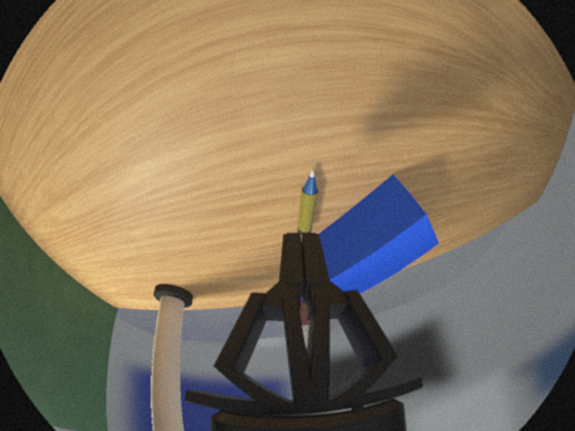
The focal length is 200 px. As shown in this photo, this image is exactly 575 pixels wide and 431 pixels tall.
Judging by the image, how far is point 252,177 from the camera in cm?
19.4

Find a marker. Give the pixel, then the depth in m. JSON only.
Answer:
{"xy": [307, 205], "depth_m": 0.206}

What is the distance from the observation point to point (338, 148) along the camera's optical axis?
0.18 metres

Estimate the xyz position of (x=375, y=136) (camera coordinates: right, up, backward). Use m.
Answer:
(0.089, 0.080, -0.176)

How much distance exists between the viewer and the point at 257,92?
137 millimetres

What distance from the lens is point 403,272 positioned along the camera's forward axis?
7.733 feet

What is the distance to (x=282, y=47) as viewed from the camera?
11.2 cm

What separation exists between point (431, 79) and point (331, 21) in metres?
0.12

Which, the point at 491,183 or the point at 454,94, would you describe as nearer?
the point at 454,94

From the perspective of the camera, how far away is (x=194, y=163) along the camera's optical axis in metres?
0.17

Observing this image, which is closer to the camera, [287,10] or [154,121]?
[287,10]

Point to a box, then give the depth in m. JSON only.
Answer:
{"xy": [376, 238], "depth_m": 0.195}

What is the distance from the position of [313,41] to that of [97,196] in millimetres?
295

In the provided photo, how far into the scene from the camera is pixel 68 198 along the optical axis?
0.518ft

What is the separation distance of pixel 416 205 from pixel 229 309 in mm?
2725

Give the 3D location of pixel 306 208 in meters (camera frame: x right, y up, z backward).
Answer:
(0.021, 0.007, -0.210)

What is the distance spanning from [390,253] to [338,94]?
0.566 ft

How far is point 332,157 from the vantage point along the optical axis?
0.19 meters

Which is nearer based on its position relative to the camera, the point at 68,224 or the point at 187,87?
the point at 187,87
